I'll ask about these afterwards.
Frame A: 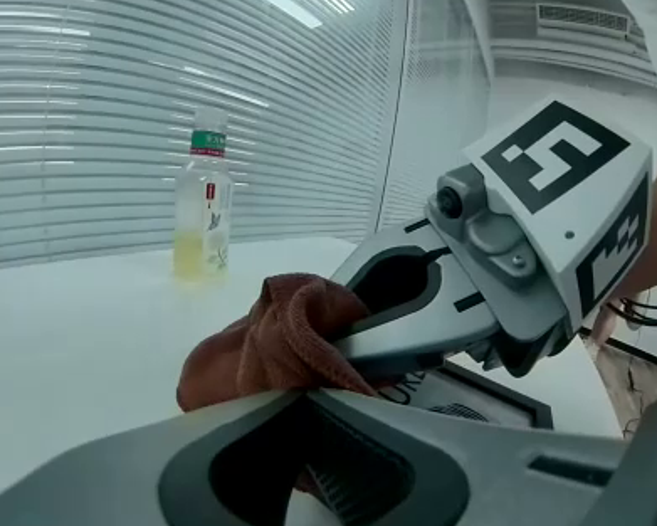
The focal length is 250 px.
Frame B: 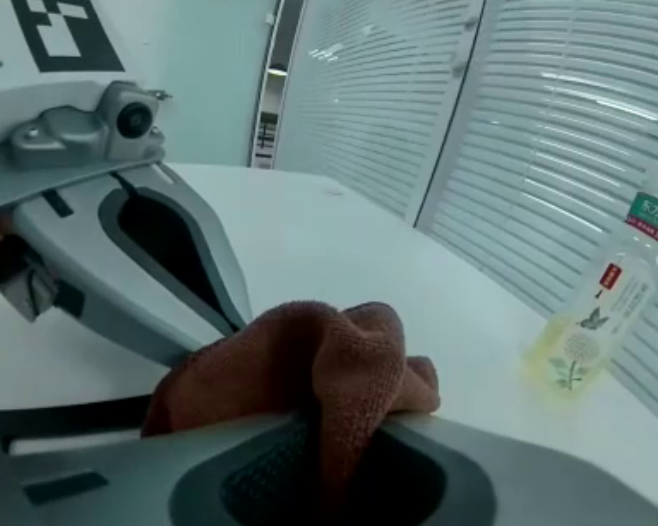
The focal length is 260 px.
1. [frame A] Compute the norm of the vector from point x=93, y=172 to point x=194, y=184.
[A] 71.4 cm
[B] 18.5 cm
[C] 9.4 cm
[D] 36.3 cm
B
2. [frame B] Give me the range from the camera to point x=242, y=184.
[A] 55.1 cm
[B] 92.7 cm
A
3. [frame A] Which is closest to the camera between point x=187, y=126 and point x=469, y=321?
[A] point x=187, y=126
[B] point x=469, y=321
B
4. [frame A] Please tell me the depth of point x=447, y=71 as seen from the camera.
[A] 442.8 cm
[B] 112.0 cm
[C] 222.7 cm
B
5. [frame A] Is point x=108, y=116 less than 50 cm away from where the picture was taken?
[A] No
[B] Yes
B
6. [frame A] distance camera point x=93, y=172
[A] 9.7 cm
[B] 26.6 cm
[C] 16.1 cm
B
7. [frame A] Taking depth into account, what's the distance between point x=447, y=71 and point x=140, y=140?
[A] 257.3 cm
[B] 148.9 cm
B
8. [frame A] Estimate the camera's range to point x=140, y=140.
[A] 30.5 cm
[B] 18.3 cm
A
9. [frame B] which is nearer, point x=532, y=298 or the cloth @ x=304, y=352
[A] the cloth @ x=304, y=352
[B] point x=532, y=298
A
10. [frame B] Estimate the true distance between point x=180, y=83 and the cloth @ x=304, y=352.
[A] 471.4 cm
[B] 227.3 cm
B
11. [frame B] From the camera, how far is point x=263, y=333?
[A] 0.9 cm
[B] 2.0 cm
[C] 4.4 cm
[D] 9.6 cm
D
